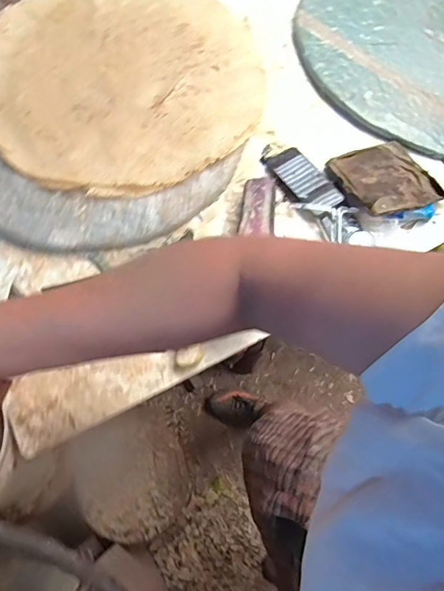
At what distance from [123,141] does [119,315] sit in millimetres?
643

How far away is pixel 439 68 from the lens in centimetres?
98.9

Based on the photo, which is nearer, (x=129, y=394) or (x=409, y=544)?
(x=409, y=544)

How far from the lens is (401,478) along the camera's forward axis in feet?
0.80

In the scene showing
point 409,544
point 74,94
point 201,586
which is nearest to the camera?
point 409,544

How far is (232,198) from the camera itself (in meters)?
0.85

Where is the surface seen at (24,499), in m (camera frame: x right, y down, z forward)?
(-0.434, 0.446, 0.950)

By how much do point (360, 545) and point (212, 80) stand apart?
891 mm

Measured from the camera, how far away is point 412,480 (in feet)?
0.77

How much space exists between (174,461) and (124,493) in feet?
0.45

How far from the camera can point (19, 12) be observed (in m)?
0.93

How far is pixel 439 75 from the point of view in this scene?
98.2 centimetres

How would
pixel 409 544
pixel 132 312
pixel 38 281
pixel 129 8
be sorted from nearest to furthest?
1. pixel 409 544
2. pixel 132 312
3. pixel 38 281
4. pixel 129 8

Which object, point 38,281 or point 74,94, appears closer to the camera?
point 38,281

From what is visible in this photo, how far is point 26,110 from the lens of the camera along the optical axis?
85.3cm

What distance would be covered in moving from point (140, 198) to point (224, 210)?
163mm

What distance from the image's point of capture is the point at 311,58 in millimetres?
956

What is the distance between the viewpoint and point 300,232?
850 millimetres

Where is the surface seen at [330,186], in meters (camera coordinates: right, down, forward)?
(0.210, -0.213, 0.850)

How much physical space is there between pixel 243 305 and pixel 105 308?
0.339 ft

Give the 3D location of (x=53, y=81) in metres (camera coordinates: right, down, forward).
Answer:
(-0.355, -0.449, 0.889)

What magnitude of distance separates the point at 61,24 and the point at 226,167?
517 mm

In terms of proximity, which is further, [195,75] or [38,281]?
[195,75]
